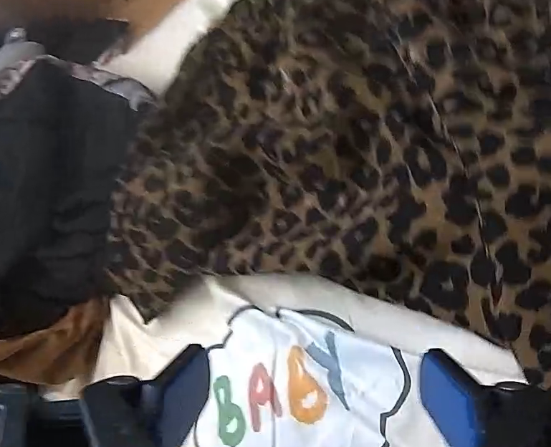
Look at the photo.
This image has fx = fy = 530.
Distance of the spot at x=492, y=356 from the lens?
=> Looks like 25.8 centimetres.
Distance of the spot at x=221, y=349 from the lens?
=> Looks like 39.0 centimetres.
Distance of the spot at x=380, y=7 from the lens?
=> Looks like 34.1 centimetres.
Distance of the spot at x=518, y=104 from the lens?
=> Looks like 27.1 centimetres.
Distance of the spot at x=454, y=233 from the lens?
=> Looks like 26.7 centimetres.
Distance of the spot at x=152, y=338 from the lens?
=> Looks like 44.1 centimetres.
